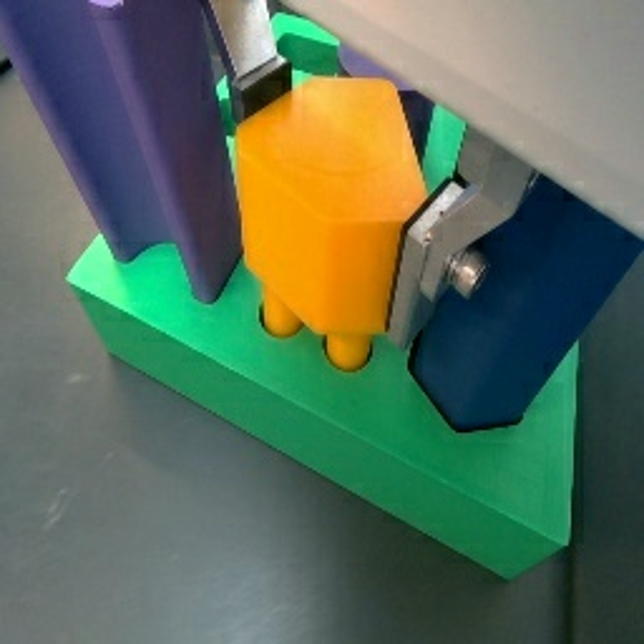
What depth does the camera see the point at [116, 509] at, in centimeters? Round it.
19
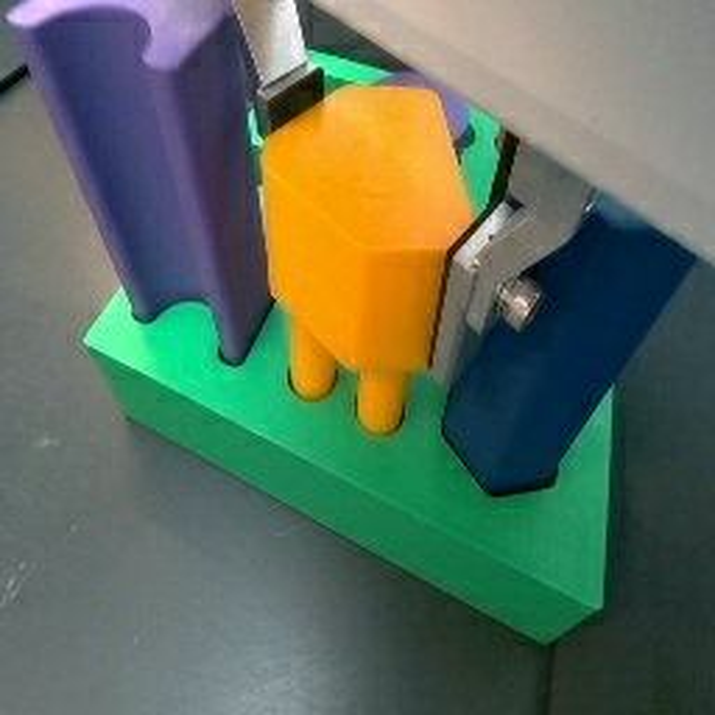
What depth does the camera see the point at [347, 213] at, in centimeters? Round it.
12
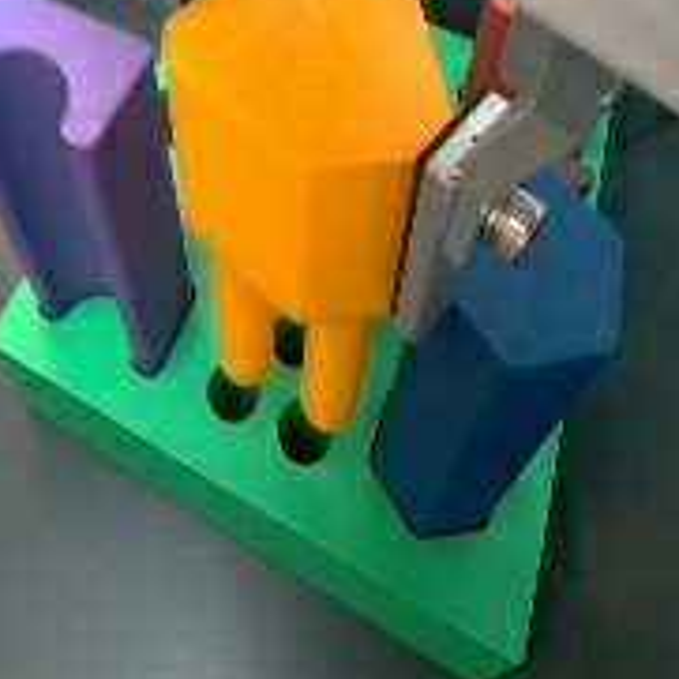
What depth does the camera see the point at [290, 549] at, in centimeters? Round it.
24
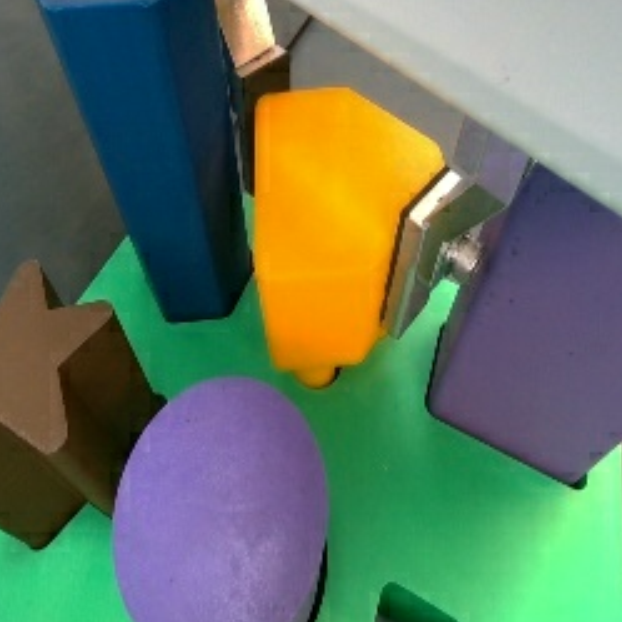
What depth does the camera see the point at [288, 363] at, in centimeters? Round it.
14
